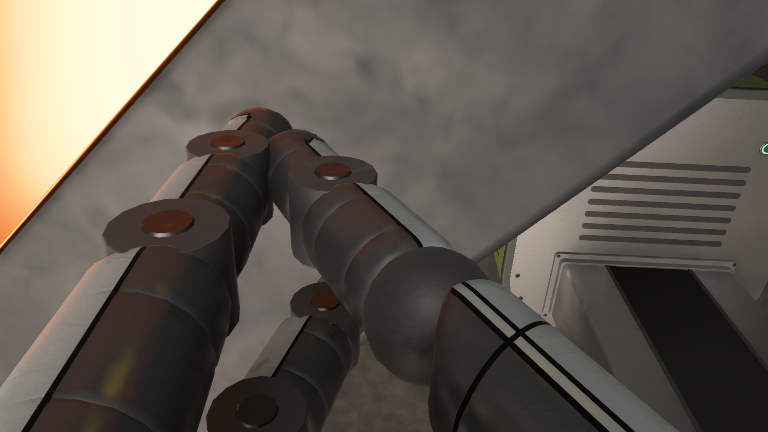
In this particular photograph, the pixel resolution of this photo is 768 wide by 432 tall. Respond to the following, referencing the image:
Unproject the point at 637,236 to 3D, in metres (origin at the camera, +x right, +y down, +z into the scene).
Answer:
(0.411, 0.033, 0.913)

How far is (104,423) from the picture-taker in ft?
0.166

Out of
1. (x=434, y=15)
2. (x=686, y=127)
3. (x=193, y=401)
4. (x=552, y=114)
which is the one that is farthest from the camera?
(x=686, y=127)

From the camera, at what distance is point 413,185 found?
0.957 feet

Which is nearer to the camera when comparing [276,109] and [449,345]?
[449,345]

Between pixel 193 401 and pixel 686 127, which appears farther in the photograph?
pixel 686 127

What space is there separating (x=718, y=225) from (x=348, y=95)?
2.753 ft

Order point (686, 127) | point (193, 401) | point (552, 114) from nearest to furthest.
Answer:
1. point (193, 401)
2. point (552, 114)
3. point (686, 127)

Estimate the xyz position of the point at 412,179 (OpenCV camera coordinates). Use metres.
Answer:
(0.015, -0.019, 0.290)

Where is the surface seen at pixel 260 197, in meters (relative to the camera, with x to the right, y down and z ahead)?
(-0.023, -0.003, 0.104)

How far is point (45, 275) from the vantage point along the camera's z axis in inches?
12.88

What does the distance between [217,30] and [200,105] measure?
0.038 metres

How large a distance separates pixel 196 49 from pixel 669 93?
0.222m

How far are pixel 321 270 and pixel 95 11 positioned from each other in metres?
0.217

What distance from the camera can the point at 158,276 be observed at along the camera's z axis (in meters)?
0.069

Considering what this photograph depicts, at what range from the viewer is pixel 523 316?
6.5 centimetres

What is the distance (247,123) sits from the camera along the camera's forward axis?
123 millimetres

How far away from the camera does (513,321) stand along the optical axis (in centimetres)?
6.4

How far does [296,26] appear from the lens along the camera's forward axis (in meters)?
0.255

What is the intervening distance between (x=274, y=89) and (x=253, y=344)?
16.3cm

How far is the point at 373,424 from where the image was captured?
1.509m

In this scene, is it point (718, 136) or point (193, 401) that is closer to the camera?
point (193, 401)
